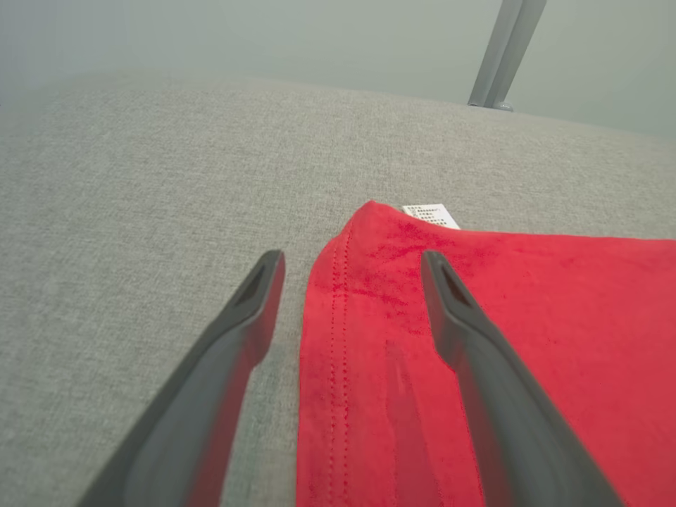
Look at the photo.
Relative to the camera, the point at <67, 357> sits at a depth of 0.133 m.
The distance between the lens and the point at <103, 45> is 0.583 m.
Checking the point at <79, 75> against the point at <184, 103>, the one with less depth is the point at <184, 103>.
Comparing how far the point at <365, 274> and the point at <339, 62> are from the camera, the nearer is the point at <365, 274>.
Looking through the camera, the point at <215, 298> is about 0.152 m away.
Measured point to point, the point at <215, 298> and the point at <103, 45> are 0.684 m apart.
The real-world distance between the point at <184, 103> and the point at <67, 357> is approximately 0.210 m.
